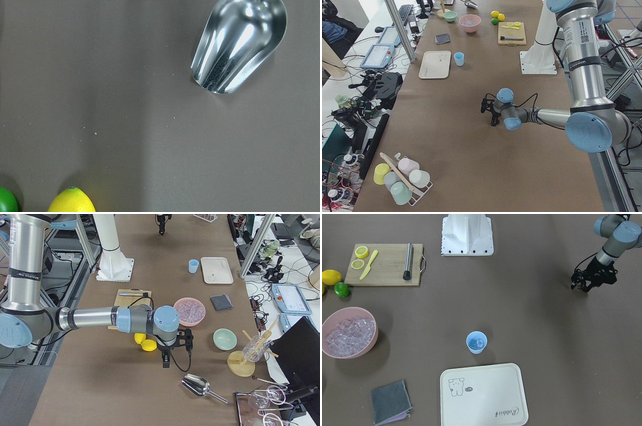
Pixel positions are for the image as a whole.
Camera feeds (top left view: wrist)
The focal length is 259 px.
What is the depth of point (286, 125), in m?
0.37
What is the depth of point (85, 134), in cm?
38.7
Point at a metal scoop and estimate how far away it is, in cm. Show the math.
Position in the image: (238, 39)
Endpoints: (213, 8), (280, 41)
Size in pixels = sqrt((280 - 213)^2 + (41 - 8)^2) = 75 px
Real size: about 9.8 cm
Distance = focal length * real size / size in pixels = 259 * 9.8 / 75 = 33.8 cm
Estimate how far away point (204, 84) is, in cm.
37.0
